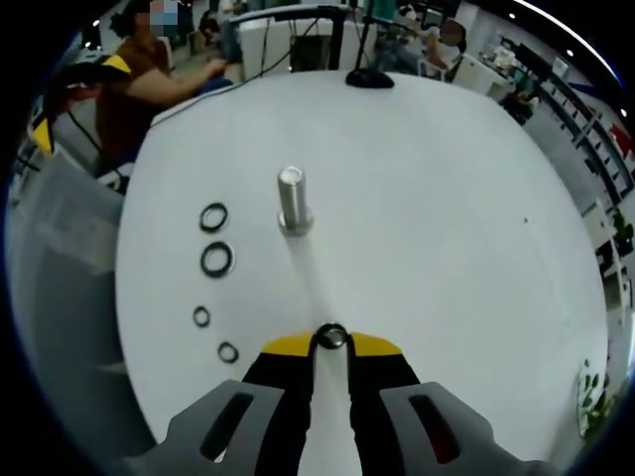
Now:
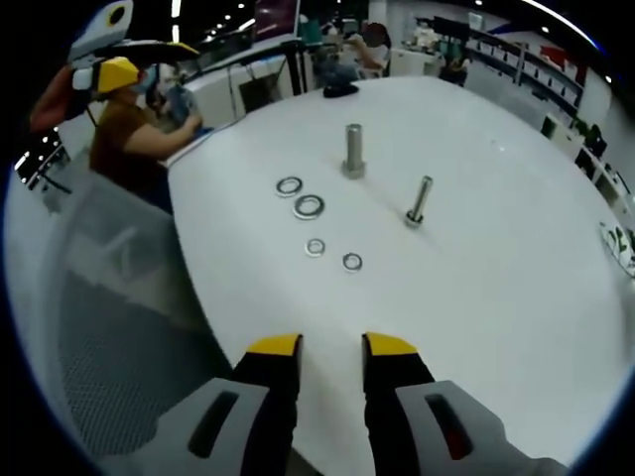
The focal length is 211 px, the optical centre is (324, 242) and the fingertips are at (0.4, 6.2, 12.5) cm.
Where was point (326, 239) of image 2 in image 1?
[215, 313]
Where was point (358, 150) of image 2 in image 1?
[298, 206]
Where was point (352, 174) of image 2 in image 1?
[289, 229]
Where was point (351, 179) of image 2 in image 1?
[286, 235]
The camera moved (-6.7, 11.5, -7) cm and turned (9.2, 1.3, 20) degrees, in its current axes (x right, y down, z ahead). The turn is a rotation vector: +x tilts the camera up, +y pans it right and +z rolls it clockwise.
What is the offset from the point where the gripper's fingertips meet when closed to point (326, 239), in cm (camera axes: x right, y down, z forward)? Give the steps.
In image 1: (215, 313)
Lens distortion: too large to triangulate
Depth ≈ 20.7 cm
Right of the camera = (x - centre x) * depth / focal length = (326 - 324) * 20.7 / 211 = 0.2 cm
Down from the camera = (y - centre y) * depth / focal length = (239 - 242) * 20.7 / 211 = -0.3 cm
Offset = (right, down, depth) - fingertips = (0.2, -0.3, 20.7) - (0.4, 6.2, 12.5) = (-0.2, -6.5, 8.2) cm
Would the fingertips close on that exact spot? no
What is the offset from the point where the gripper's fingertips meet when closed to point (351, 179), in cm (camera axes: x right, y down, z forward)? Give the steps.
In image 1: (286, 235)
Lens distortion: small
With the camera's turn undone = (286, 235) rotated by (-9.2, -1.3, -20) degrees = (286, 283)
Parallax in y = 283 - 179 = 104 px
Pixels from centre = 283 - 242 = 41 px
Depth = (focal length * move down - pixels from centre * move ahead) / parallax = (211 * 11.5 - 41 * (-7)) / 104 = (2426.5 - (-287)) / 104 = 2713.5 / 104 = 26.1 cm
Right of the camera ≈ 3.5 cm
Down from the camera ≈ -8.1 cm
Offset = (right, down, depth) - fingertips = (3.5, -8.1, 26.1) - (0.4, 6.2, 12.5) = (3.1, -14.3, 13.6) cm
Would the fingertips close on that exact spot? no
